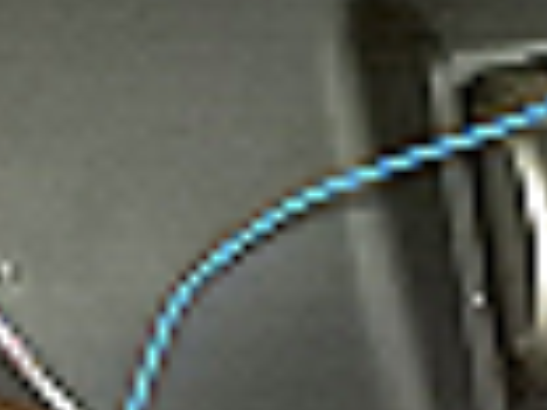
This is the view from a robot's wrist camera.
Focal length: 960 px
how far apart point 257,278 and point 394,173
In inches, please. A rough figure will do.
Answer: 3 inches
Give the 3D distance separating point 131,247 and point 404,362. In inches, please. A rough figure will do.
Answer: 5 inches
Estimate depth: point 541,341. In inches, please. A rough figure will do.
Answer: 15 inches
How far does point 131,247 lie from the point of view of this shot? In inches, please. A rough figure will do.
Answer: 16 inches
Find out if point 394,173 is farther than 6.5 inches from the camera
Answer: Yes
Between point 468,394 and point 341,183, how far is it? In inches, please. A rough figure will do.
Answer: 4 inches
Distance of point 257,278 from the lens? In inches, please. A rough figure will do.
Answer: 16 inches
